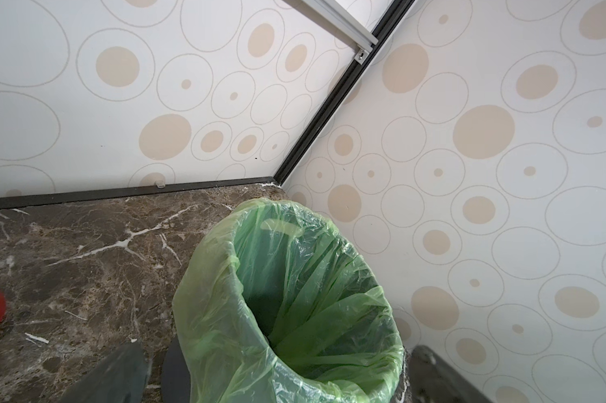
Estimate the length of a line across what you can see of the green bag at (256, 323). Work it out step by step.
Real span ~ 21.7 cm
Endpoints: (176, 323), (394, 323)
Apparent span = 394 - 176 = 218 px
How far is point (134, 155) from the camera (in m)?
0.52
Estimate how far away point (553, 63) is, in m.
0.51
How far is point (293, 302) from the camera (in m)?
0.38
